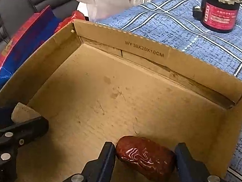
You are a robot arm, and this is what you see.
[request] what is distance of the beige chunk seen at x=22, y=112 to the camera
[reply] About 12.6cm
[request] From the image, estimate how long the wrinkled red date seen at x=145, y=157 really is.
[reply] About 4.3cm
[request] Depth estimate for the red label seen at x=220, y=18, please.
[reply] About 19.6cm
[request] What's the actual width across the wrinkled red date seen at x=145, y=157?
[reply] About 2.4cm
